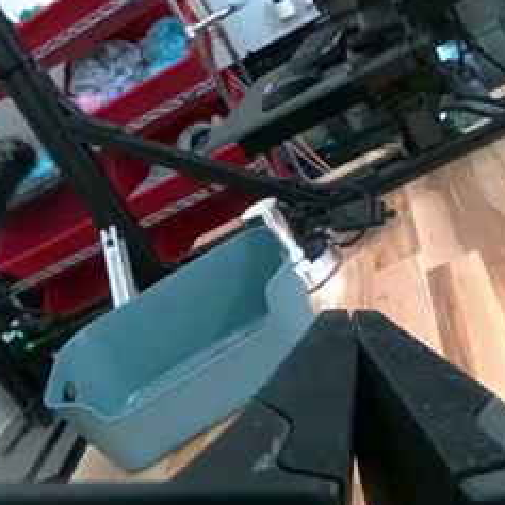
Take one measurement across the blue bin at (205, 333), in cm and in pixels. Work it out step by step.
Real size: about 19.4 cm
Opposite edges: (71, 425), (299, 282)
Apparent size = sqrt((299 - 71)^2 + (425 - 282)^2) = 269 px
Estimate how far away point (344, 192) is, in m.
0.76
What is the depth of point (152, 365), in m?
0.64
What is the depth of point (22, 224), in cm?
274.3
